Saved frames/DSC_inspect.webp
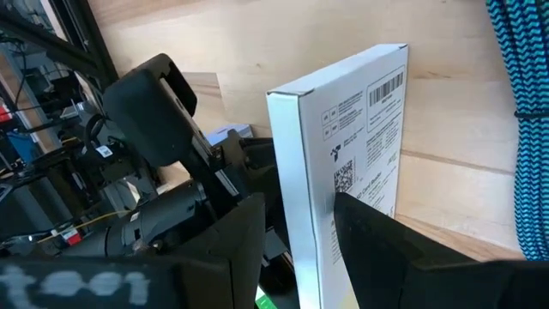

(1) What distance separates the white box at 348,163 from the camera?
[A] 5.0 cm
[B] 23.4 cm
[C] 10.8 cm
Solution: C
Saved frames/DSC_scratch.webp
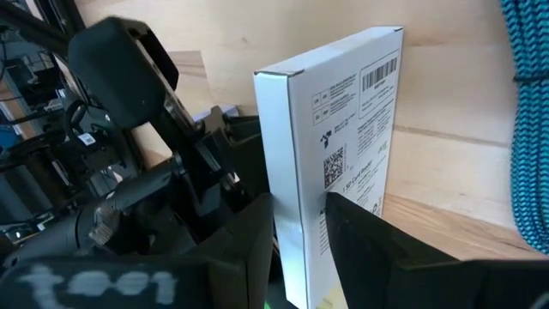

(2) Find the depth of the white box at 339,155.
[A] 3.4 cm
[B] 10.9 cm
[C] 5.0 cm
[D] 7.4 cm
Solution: B
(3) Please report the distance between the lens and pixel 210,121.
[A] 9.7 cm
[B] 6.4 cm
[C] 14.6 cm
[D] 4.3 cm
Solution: C
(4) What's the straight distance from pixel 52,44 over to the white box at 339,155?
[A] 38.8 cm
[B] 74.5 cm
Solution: A
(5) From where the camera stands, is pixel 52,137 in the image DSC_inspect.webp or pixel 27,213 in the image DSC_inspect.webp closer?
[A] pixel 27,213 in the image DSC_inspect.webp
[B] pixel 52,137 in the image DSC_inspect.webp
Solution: A
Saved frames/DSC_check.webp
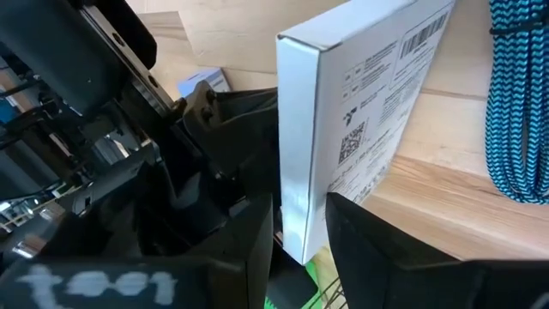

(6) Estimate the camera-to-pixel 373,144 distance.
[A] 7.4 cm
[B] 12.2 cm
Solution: B
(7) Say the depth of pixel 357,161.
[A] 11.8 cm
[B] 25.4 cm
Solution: A
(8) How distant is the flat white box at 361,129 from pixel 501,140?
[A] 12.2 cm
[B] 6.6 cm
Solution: B
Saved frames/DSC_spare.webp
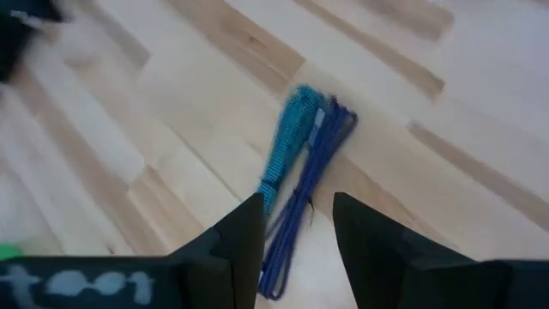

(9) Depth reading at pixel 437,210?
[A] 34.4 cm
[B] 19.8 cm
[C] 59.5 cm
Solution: B
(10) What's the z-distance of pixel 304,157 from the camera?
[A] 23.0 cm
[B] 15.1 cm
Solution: A
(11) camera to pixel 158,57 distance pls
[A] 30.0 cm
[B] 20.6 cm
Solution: A
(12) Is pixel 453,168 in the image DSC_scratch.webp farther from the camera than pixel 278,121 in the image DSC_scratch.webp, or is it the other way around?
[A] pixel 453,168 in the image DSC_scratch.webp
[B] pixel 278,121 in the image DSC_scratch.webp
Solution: A
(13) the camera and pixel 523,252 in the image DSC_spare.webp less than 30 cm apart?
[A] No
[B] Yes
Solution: B
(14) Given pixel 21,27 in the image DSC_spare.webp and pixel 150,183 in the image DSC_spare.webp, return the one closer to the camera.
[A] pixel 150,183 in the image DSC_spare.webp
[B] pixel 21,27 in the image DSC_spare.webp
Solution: A
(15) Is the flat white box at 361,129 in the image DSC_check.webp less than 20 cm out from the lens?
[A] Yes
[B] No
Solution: A
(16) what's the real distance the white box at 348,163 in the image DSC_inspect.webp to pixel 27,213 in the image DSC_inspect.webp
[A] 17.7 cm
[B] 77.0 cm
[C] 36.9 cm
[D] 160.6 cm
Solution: C
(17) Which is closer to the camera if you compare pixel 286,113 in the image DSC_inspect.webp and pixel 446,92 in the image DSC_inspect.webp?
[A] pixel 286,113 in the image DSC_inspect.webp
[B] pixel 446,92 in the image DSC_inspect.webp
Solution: A
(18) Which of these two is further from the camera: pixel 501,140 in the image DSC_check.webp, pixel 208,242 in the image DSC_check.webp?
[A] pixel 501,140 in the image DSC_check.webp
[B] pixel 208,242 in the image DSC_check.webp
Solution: A
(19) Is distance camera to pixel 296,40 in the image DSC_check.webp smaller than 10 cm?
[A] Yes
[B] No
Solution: A
